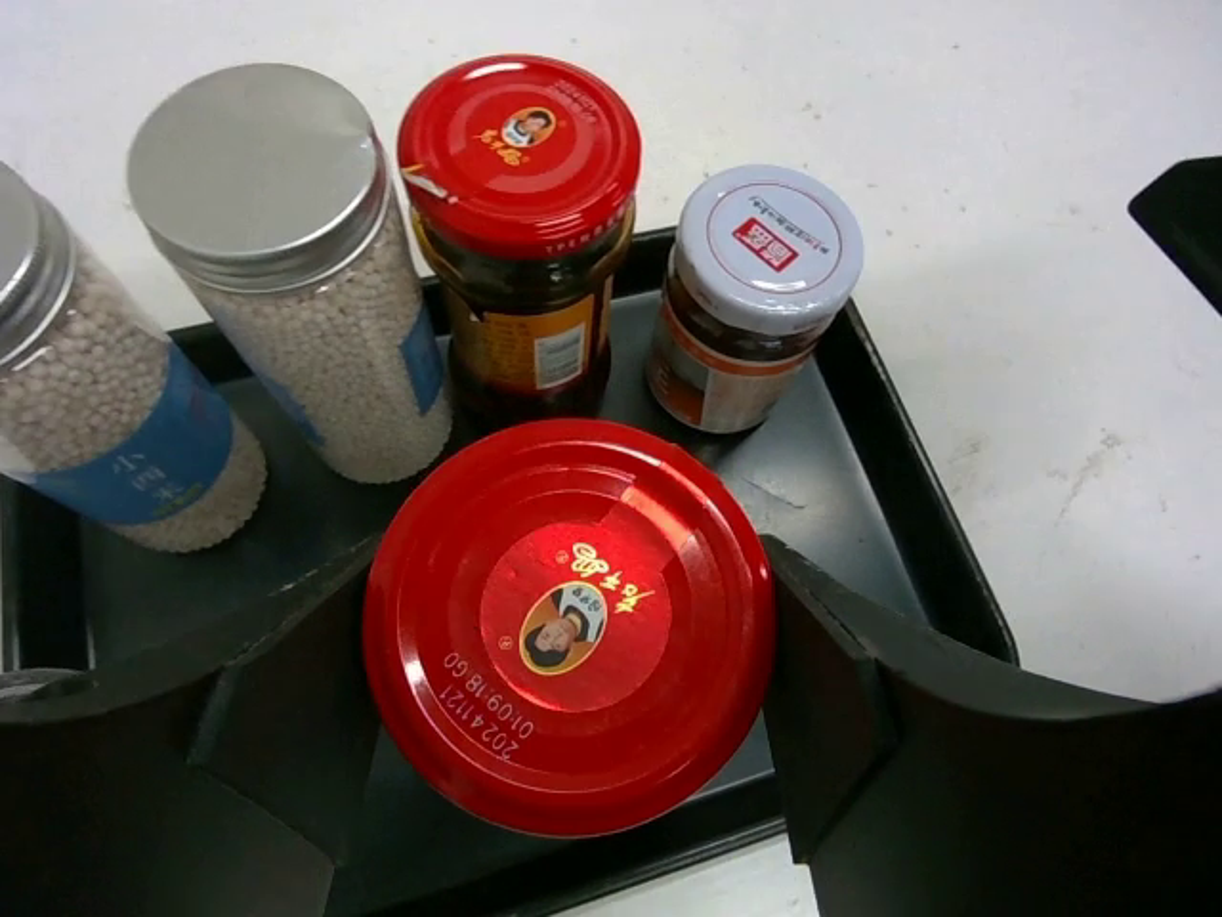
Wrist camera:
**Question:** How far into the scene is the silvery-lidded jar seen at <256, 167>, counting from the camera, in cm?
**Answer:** 17.2

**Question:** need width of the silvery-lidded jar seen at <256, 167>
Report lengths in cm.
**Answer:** 5.7

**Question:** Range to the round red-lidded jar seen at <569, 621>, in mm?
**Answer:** 115

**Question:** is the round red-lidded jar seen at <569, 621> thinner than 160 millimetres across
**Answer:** Yep.

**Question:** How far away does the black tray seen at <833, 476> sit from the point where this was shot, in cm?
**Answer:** 31.7

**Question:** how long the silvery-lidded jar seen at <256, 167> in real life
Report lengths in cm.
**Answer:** 14.3

